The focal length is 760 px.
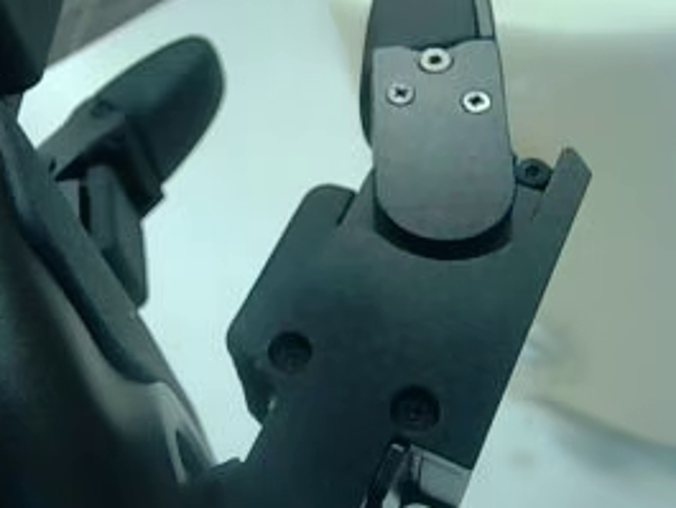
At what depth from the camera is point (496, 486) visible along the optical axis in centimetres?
26.1

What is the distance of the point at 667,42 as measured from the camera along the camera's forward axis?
14.5 cm

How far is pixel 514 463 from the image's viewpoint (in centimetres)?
26.4

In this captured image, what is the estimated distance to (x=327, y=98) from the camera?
0.42m

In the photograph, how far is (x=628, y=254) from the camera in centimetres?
18.7

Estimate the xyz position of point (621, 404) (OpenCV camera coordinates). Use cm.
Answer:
(8.2, 4.4, 23.7)

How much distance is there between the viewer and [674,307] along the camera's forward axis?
195mm

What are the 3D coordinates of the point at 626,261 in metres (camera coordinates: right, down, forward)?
(0.067, 0.002, 0.190)

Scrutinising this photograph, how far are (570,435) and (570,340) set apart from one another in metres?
0.06

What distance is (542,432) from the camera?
0.27 metres

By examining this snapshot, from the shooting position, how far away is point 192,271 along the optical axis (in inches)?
14.29

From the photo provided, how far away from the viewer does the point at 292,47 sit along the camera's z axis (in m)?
0.47

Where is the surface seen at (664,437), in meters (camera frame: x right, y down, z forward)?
(0.095, 0.054, 0.239)
